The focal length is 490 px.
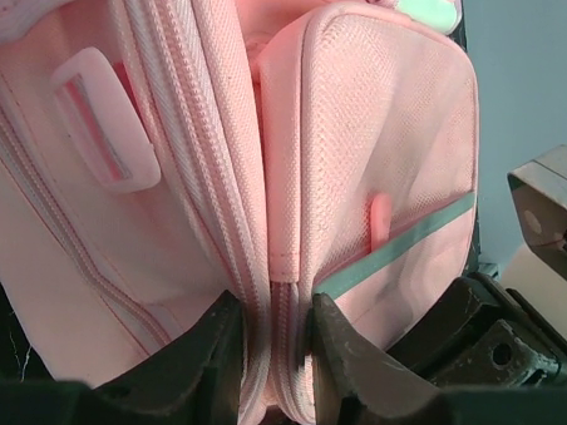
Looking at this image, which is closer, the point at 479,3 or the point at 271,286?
the point at 271,286

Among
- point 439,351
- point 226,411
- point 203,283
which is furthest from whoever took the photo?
point 439,351

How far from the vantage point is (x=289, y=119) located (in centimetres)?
12.8

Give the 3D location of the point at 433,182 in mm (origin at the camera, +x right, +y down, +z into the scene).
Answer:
(67, -13, 220)

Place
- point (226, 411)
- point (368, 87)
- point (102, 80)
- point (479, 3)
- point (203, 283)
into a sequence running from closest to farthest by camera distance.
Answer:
point (226, 411) → point (102, 80) → point (203, 283) → point (368, 87) → point (479, 3)

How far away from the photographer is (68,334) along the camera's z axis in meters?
0.177

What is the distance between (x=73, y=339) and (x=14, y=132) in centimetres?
7.8

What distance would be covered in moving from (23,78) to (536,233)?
0.180 m

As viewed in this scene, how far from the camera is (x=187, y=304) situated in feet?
0.479

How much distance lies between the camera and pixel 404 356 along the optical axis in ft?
0.630

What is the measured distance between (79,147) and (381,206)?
103mm

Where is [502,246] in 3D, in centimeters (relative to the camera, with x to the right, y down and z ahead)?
(37.2, 5.8, 82.6)

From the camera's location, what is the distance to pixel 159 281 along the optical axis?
147mm

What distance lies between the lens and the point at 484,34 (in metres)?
0.760

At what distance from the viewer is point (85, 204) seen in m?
0.145

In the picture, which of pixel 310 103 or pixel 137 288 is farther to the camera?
pixel 137 288

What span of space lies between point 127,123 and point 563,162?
0.483 feet

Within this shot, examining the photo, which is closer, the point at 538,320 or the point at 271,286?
the point at 271,286

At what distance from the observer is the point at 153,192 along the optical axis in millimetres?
130

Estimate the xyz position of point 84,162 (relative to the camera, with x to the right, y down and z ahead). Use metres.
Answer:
(-0.053, -0.013, 0.130)

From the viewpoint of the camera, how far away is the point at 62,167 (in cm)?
14.2

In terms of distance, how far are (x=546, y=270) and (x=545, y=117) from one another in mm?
647

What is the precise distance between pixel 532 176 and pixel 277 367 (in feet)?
0.372
